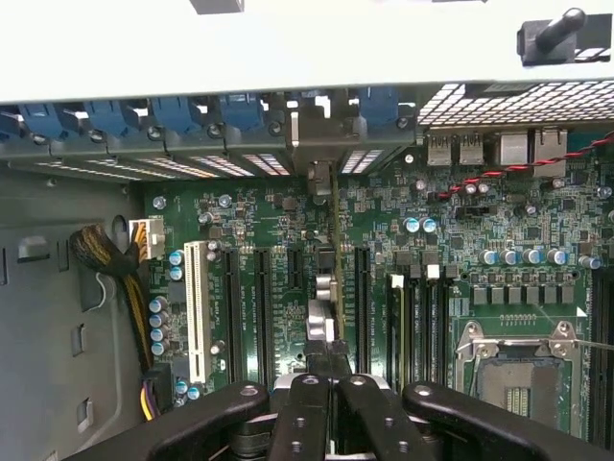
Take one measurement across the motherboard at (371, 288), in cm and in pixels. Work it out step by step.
True size: about 27.6 cm
Edges: (149, 283), (593, 293)
Size in the image = sqrt((593 - 149)^2 + (293 - 283)^2) = 444 px
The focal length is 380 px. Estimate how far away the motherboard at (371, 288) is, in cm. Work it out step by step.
Distance = focal length * true size / size in the image = 380 * 27.6 / 444 = 23.6 cm
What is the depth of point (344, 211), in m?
0.233
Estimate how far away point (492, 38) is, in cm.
8.0
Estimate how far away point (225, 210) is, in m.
0.237
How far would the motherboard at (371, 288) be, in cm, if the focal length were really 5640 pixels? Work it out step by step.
Distance = focal length * true size / size in the image = 5640 * 27.6 / 444 = 350.6 cm
